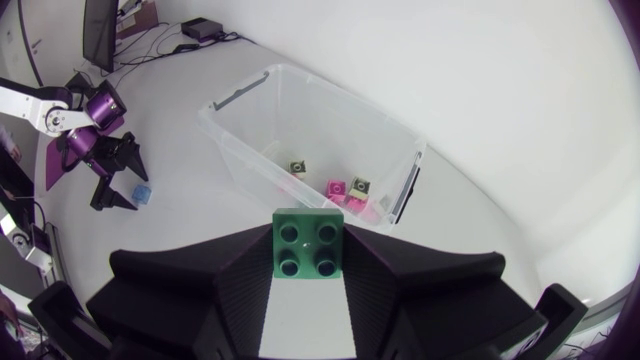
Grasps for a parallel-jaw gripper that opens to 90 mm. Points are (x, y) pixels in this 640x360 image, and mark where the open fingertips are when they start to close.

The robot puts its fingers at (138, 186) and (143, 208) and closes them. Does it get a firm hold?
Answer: No

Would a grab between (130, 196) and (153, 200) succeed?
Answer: Yes

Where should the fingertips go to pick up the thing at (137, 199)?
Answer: [[130, 194], [154, 196]]

